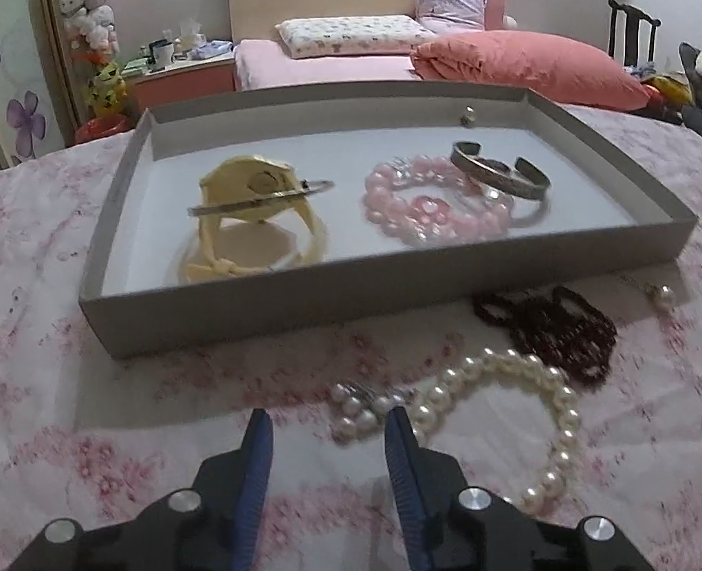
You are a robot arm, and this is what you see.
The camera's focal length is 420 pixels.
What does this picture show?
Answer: It shows a robot gripper in front of jewellery laid out in and around an open box in a bedroom.
depth from camera for pixel (637, 433)
Reply in plain English.
Answer: The distance from the camera to pixel (637, 433) comes out to 5.3 inches.
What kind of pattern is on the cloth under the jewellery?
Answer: A pink floral print
Where along the depth axis is the grey tray @ (262, 309), counting from the camera? Reply in plain English.
Answer: Seen from the camera, the grey tray @ (262, 309) lies at a depth of 6.1 inches.
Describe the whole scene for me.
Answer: A shallow grey box holding a yellow watch and some bracelets sits on a white cloth with a pink floral print. More jewellery, including a string of pearl-like beads and a dark beaded piece, lies in front of the box near two dark gripper fingers. Behind it are a bed with pink bedding, a small bedside table and some stuffed toys.
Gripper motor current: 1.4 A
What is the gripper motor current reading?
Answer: The gripper motor current is 1.4 A.
Tell me the distance between the camera and pixel (554, 217). Reply in plain English.
Answer: The distance from the camera to pixel (554, 217) is 9.4 inches.
